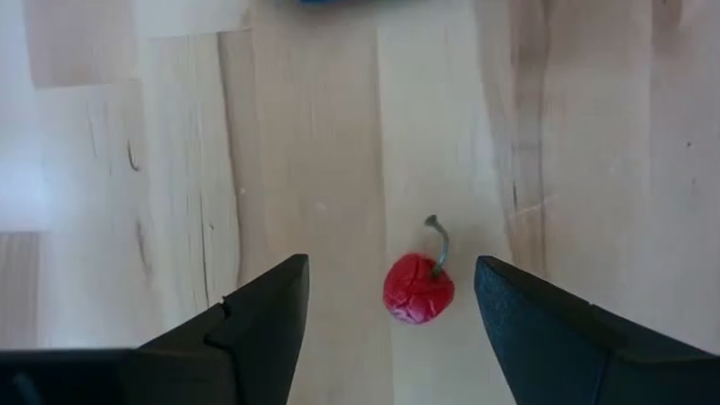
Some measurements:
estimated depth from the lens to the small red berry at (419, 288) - 13.1 cm.
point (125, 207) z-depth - 14.8 cm.
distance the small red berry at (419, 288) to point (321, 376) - 5.2 cm.
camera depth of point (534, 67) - 12.8 cm.
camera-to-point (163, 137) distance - 14.4 cm.
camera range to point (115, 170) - 14.7 cm.
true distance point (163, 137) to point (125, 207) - 3.2 cm.
